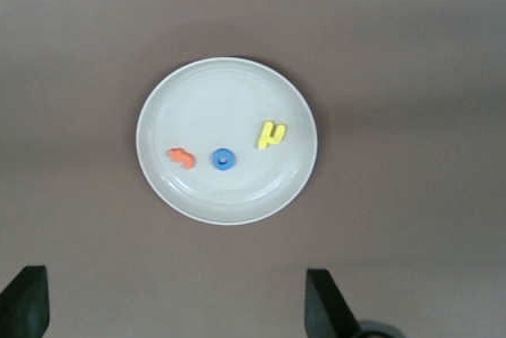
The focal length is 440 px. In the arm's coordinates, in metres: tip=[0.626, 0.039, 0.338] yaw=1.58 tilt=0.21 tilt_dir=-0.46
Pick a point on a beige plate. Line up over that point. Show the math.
Beige plate: pixel (219, 88)
Where the gripper would land: (226, 81)
Gap right in the image ≈ -0.007 m
Gap up in the image ≈ -0.008 m
Image right, in the arm's axes = (cos(yaw), sin(yaw)) = (cos(1.58), sin(1.58)) = (-0.009, 1.000)
Image up, in the arm's axes = (-sin(yaw), cos(yaw)) = (-1.000, -0.009)
Move = gap right · image right + gap up · image up = -0.007 · (-0.009, 1.000) + (-0.008) · (-1.000, -0.009) = (0.008, -0.007) m
Target = tip + move = (0.626, 0.039) + (0.008, -0.007) = (0.634, 0.032) m
Distance to move = √(0.008² + (-0.007)²) = 0.011 m
Already lined up (within 0.02 m)? 0.011 < 0.02, so yes
